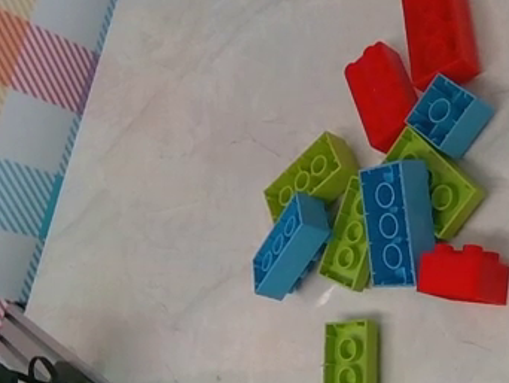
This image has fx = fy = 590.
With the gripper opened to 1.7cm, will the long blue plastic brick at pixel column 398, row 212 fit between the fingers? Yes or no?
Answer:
no
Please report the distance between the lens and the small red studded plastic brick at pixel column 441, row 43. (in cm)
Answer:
32.0cm from the camera.
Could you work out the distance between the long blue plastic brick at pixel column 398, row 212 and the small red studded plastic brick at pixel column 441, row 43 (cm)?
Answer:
Roughly 9.8cm.
